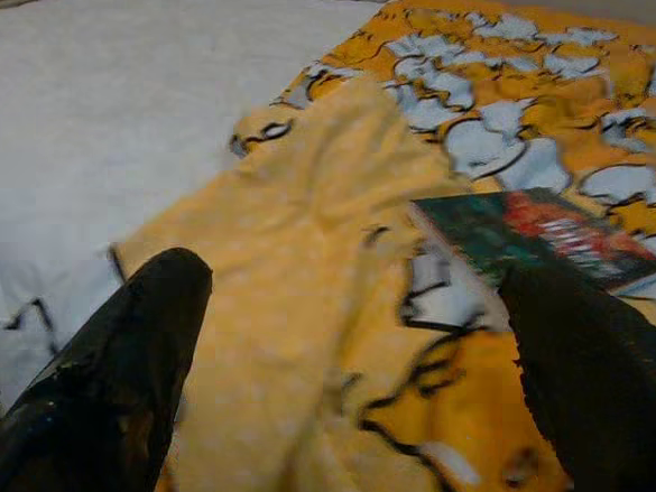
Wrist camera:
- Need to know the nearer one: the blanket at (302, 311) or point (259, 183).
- The blanket at (302, 311)
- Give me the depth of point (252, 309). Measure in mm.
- Approximately 334mm
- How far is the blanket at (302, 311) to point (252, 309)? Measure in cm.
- Approximately 3.7cm
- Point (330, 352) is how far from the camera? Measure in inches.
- Approximately 12.1in
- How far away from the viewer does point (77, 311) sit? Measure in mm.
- Approximately 344mm
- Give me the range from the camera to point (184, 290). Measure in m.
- Approximately 0.089m
